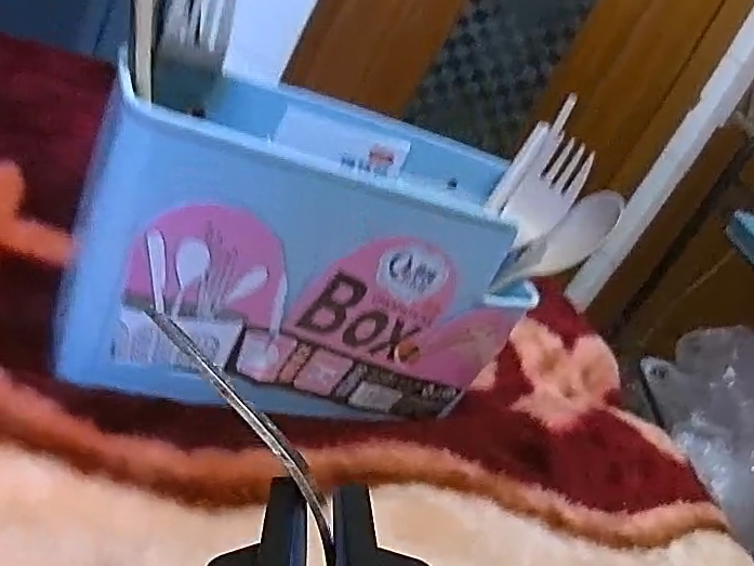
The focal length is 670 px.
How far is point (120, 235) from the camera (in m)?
0.20
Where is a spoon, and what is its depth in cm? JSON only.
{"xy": [595, 215], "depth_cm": 28.9}
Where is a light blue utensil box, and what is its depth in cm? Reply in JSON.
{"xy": [336, 289], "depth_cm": 23.0}
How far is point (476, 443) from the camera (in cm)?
30.2
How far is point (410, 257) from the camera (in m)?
0.23
